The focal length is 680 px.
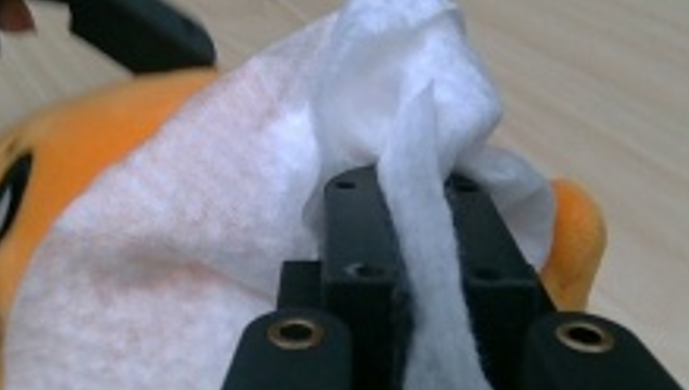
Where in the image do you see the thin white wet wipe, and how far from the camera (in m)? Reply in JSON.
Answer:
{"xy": [294, 221], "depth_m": 0.102}

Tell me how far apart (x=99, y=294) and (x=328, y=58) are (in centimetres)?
5.5

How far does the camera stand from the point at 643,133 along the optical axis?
10.07 inches

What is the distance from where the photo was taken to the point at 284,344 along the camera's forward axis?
0.223 feet

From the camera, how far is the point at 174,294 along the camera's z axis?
10.6 cm

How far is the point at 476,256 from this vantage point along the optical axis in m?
0.083

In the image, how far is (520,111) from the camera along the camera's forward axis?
27.3cm

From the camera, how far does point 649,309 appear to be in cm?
20.2

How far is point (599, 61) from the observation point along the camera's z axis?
0.290m

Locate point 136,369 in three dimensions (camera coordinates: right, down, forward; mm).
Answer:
(-31, 26, 101)

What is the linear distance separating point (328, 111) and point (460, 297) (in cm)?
4.5

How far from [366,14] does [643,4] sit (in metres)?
0.245

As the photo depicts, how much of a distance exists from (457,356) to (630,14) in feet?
0.936

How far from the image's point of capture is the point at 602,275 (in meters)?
0.213

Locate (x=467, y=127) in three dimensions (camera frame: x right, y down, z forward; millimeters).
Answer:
(18, -10, 99)

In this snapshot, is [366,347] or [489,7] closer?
[366,347]

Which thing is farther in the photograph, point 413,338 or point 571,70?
point 571,70

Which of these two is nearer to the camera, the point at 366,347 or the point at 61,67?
the point at 366,347
